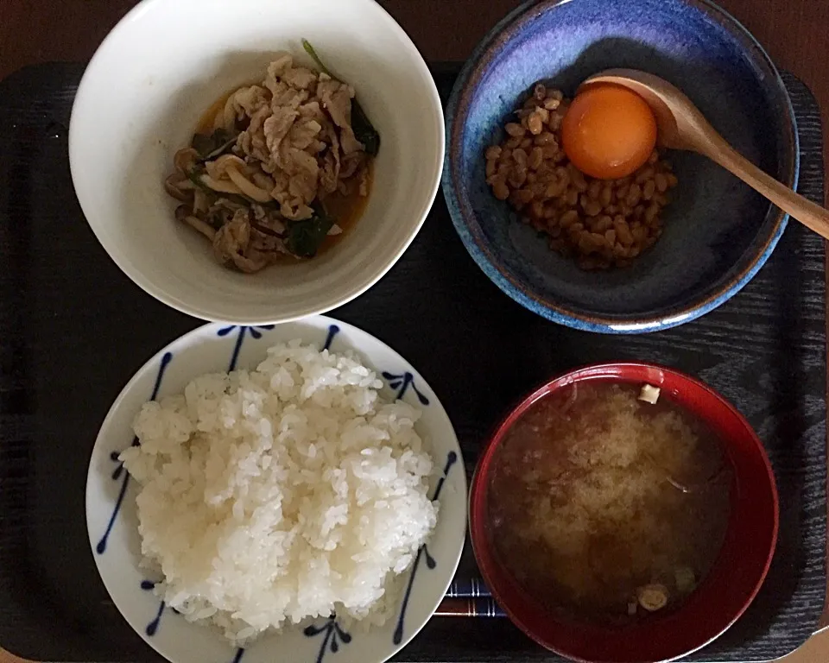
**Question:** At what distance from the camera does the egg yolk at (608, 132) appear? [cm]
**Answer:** It's about 44.0 cm away.

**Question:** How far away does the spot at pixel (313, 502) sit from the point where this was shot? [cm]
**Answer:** Looks like 44.2 cm.

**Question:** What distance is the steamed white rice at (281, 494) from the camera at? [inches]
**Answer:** 17.3 in.

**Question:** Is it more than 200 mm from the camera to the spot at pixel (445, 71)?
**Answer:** Yes.

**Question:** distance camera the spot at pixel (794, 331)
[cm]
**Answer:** Its depth is about 47.0 cm.

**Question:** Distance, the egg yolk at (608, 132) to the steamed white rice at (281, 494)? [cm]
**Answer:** About 18.9 cm, straight-line.

